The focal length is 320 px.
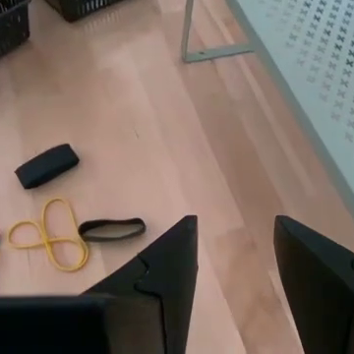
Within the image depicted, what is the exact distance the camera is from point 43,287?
284mm

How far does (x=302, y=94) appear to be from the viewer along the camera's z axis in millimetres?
201

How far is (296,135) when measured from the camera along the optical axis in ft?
1.226

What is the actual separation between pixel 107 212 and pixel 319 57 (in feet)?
0.748

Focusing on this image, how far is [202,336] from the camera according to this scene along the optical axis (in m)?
0.273

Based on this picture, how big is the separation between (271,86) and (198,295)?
0.274 m

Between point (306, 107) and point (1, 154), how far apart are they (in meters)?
0.291

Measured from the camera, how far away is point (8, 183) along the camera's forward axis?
0.323 metres

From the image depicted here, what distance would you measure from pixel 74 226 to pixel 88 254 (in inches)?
1.19

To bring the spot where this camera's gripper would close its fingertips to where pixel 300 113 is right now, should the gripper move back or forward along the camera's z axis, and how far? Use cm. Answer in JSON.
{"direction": "forward", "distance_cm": 9.1}

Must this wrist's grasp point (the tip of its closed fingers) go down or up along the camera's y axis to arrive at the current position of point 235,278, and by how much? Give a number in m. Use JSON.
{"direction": "down", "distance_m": 0.077}

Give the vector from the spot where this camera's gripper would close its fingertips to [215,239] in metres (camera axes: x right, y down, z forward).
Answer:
(0.016, 0.043, 0.204)

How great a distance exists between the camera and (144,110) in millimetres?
372

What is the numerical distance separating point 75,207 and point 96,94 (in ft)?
0.449

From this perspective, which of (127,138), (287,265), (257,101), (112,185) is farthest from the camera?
(257,101)

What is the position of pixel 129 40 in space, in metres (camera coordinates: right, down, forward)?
(-0.060, -0.176, 0.419)

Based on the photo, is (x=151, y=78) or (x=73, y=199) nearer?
(x=73, y=199)

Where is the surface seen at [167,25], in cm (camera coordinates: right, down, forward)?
(-1.2, -20.6, 43.7)

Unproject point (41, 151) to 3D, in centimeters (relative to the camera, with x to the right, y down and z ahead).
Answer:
(-13.6, -2.7, 34.1)

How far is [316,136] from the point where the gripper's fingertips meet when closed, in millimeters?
112

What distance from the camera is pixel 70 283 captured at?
0.286 m

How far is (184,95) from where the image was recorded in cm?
38.6

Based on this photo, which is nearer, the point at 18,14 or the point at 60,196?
the point at 60,196

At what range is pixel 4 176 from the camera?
0.325 meters

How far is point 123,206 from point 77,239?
51 mm

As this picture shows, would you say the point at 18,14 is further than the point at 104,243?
Yes

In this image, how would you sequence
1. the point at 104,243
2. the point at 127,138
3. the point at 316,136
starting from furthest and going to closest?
the point at 127,138 → the point at 104,243 → the point at 316,136
